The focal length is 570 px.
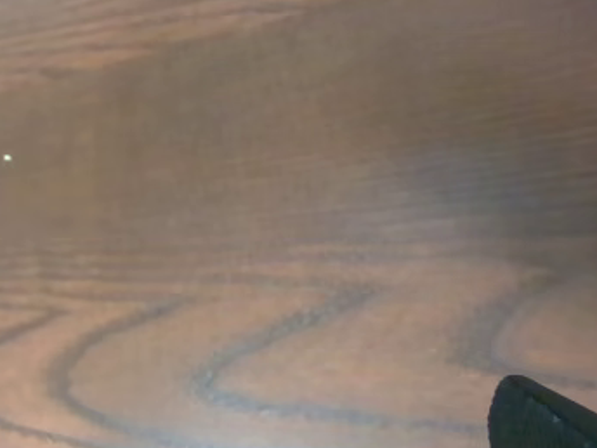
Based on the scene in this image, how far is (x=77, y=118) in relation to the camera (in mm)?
389

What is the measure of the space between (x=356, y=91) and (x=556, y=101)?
0.101m

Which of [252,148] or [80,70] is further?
[80,70]

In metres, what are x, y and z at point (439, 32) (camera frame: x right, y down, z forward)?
(0.078, -0.109, 0.332)

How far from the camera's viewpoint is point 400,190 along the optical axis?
1.021 ft

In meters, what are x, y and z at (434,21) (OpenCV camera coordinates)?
(0.076, -0.116, 0.335)

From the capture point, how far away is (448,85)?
1.055 ft

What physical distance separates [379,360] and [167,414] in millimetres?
120

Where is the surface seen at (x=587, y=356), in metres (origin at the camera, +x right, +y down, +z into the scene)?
(0.124, 0.058, 0.268)

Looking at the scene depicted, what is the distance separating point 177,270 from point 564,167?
0.690ft

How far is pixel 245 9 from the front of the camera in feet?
1.228

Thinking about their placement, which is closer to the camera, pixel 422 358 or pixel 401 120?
pixel 422 358

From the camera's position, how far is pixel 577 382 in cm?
26.6

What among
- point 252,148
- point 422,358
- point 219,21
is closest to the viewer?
point 422,358

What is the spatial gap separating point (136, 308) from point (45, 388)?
0.078 m

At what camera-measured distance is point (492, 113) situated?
311 mm

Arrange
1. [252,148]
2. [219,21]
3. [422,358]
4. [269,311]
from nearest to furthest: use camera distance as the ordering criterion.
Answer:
[422,358] < [269,311] < [252,148] < [219,21]

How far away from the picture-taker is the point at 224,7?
1.245 feet

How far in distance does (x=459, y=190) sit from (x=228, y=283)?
5.23 inches

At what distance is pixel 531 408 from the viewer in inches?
3.45

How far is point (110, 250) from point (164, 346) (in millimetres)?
74

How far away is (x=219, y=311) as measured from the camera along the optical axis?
0.318 meters
